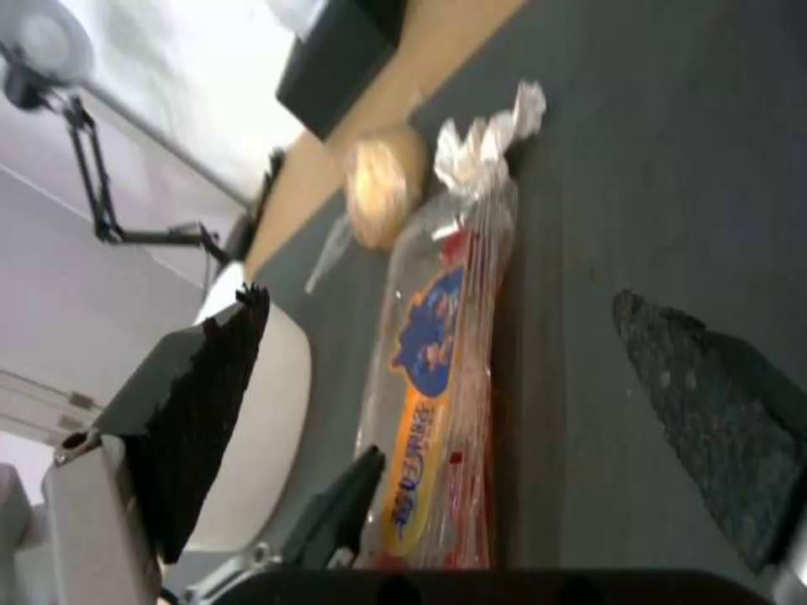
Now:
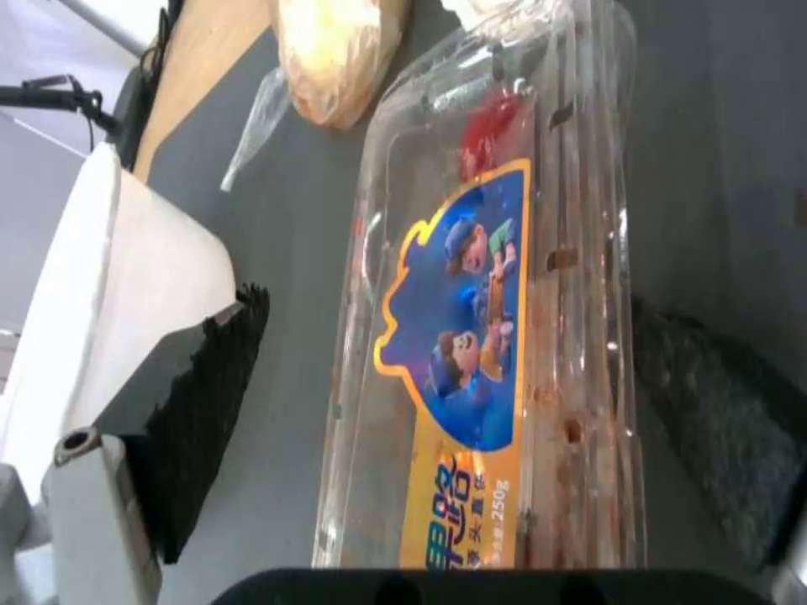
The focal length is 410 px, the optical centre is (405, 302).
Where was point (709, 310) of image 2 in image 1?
[560, 329]
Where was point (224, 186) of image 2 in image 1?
[307, 289]
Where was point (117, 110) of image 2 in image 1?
[227, 246]
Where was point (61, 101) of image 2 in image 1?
[193, 241]
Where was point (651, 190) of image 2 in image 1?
[540, 271]
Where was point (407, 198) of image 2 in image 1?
[412, 282]
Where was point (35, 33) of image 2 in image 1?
[178, 194]
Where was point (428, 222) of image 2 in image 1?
[421, 293]
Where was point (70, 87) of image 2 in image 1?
[199, 231]
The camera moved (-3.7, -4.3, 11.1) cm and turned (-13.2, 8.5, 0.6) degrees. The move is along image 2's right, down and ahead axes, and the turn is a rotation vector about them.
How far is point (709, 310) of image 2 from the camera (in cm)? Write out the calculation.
Match in image 1: (560, 329)
Lens distortion: small
Without the rotation = (560, 329) rotated by (13.2, -8.5, -0.6) degrees = (495, 233)
Parallax in x = 495 - 709 = -214 px
Pixels from centre = 495 - 405 = 90 px
Depth = (focal length * move right - pixels from centre * move ahead) / parallax = (410 * (-3.7) - 90 * 11.1) / (-214) = (-1517 - 999) / (-214) = -2516 / (-214) = 11.8 cm
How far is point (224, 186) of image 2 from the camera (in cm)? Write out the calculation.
Match in image 1: (307, 289)
Lens distortion: small, but non-square pixels can throw off triangulation
Depth by eye ~ 34.8 cm
